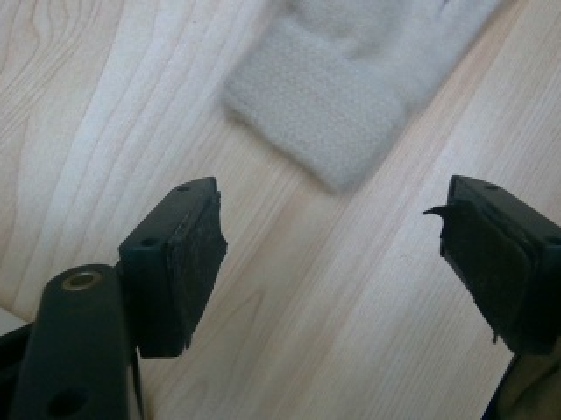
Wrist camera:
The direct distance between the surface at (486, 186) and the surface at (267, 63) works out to 0.110 meters.
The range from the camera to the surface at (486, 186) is 0.096 meters.
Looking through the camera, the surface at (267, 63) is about 0.167 meters away.
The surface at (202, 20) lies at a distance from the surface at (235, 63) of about 0.027 meters.
